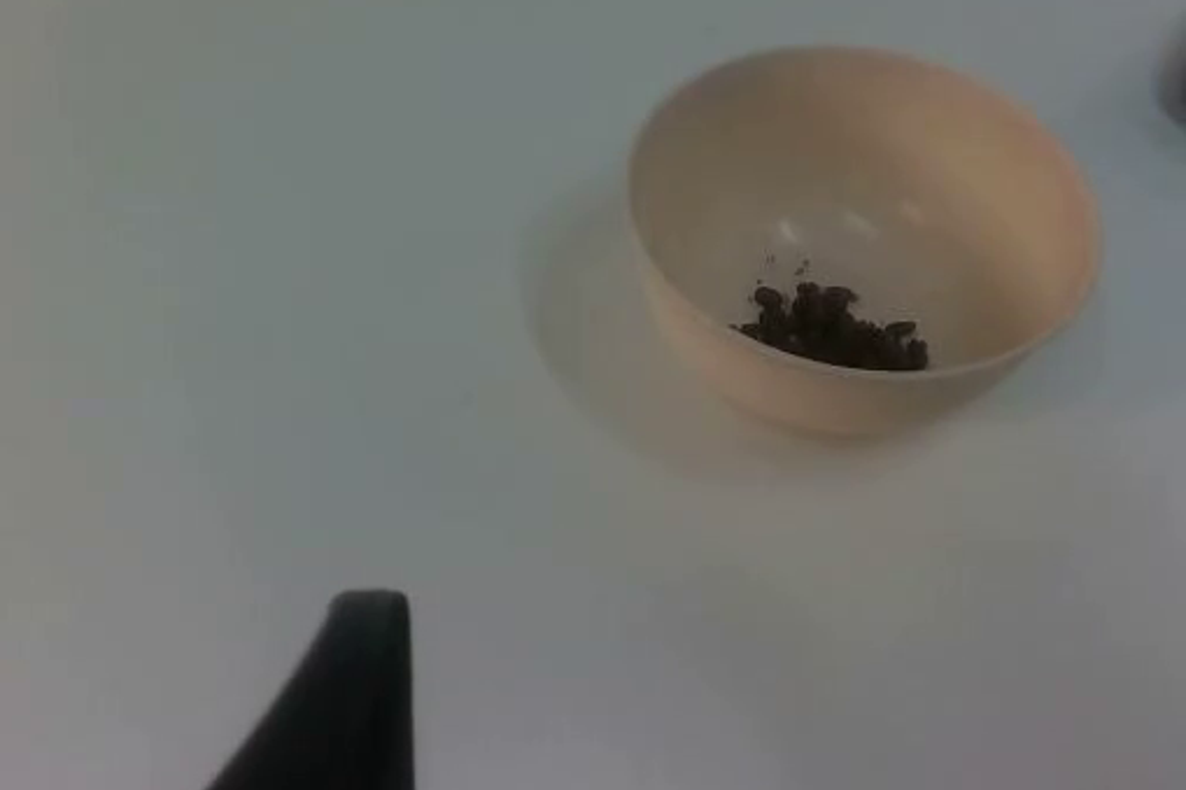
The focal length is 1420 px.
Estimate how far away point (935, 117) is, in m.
0.495
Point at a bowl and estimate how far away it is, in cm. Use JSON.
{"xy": [872, 173], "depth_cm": 51.7}
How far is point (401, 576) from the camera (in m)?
0.444
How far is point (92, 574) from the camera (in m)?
0.445
